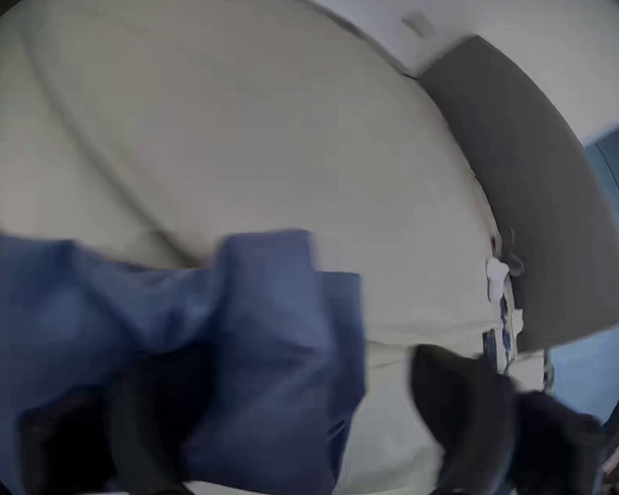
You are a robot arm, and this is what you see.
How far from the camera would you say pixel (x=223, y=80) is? Approx. 163 millimetres
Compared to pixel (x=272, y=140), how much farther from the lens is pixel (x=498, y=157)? Approx. 454 millimetres
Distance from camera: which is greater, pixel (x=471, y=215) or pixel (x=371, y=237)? Pixel (x=471, y=215)
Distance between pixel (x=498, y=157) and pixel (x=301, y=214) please Approx. 936 millimetres
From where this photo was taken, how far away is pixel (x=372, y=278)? Approx. 181 millimetres
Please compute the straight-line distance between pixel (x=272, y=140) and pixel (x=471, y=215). Approx. 503 millimetres
